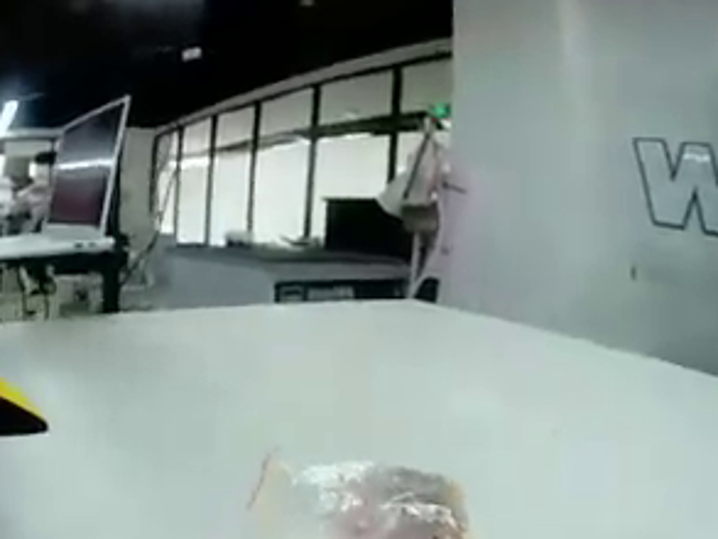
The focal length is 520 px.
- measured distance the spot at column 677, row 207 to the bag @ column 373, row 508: 2.7 meters
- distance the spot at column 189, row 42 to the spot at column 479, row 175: 2.5 meters
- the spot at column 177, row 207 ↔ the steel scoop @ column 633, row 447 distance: steel scoop not visible
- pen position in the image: not in frame
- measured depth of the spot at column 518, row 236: 2.8 meters
